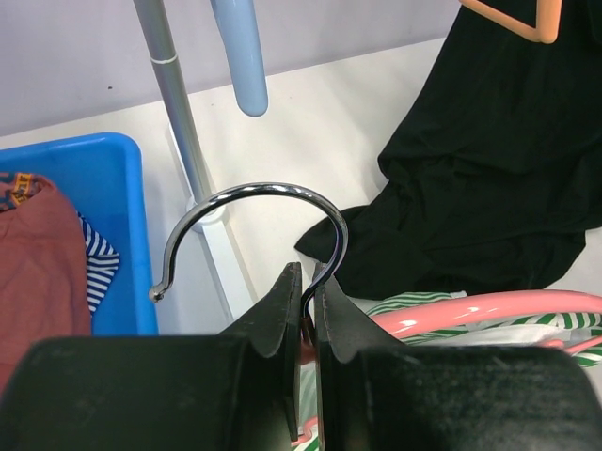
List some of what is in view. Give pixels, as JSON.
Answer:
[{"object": "hanger", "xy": [489, 306]}]

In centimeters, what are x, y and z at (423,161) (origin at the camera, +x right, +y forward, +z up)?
(16.2, 50.3, 8.9)

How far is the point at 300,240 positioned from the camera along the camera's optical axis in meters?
0.504

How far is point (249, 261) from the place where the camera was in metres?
0.497

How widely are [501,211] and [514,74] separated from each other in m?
0.183

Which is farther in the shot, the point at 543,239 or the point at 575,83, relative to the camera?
the point at 543,239

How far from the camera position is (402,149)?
0.514m

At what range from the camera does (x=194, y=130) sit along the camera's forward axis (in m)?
0.391

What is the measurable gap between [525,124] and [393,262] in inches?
10.23

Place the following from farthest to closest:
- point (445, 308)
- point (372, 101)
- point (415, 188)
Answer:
point (372, 101)
point (415, 188)
point (445, 308)

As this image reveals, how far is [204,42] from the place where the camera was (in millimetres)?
617

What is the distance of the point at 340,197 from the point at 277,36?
13.13 inches

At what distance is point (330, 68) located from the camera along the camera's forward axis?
729 mm

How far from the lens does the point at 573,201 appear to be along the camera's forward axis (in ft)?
1.706

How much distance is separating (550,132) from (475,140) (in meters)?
0.096

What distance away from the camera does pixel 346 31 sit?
0.711m

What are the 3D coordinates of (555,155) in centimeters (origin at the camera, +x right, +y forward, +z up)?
(33.5, 48.8, 9.5)

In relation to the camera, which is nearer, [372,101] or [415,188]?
[415,188]
